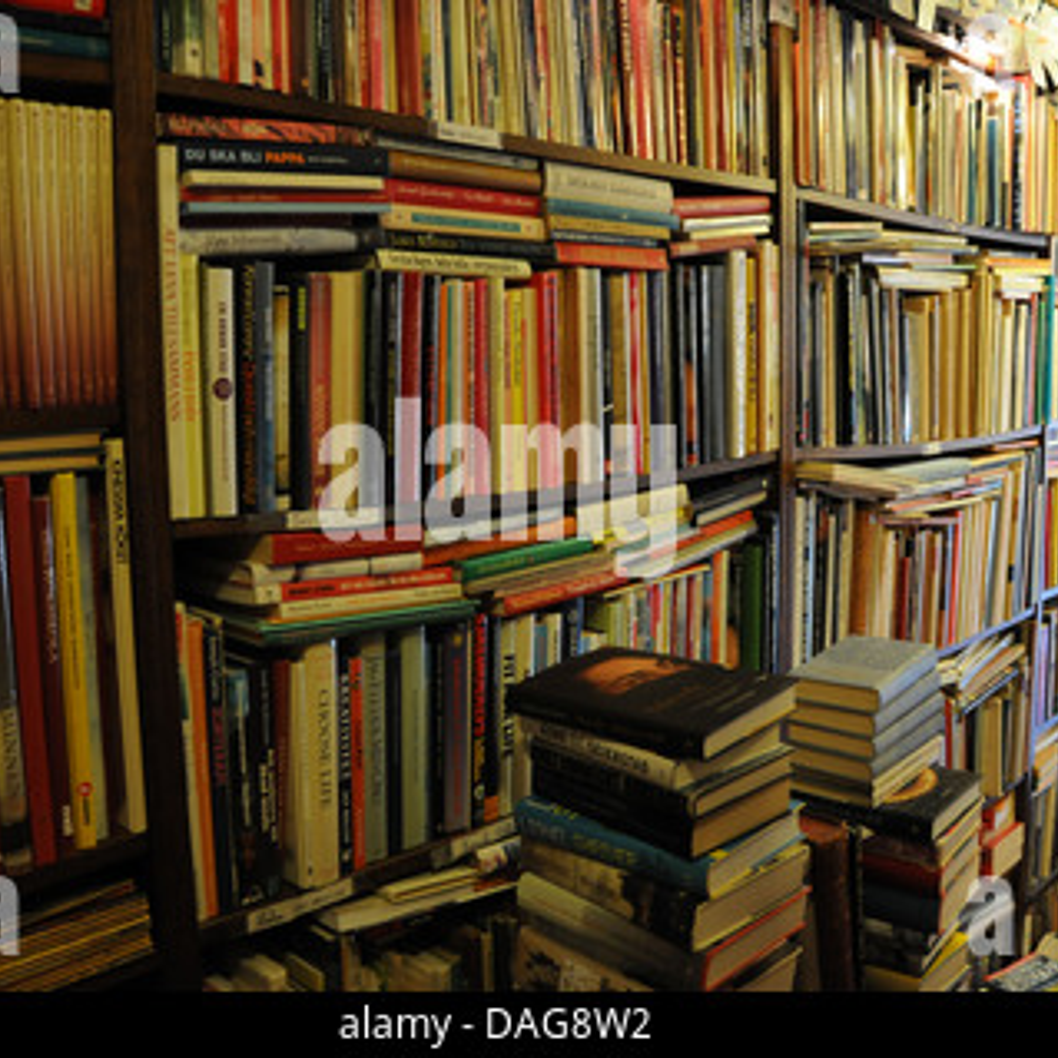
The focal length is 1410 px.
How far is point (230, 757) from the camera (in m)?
1.10
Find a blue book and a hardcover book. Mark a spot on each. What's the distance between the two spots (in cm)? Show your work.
Blue book: pixel (645, 854), depth ≈ 103.5 cm
Hardcover book: pixel (651, 698), depth ≈ 106.3 cm
Difference in the image plane ≈ 11.1 cm
Depth difference = 106.3 - 103.5 = 2.8 cm
Distance = √(difference in the image plane² + depth difference²) = √(11.1² + 2.8²) = 11.4 cm
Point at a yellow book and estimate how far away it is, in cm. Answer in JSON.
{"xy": [77, 658], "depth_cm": 100.5}
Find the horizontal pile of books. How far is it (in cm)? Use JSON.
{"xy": [661, 824], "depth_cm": 102.8}
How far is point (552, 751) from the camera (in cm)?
109.4
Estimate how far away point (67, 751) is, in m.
1.00
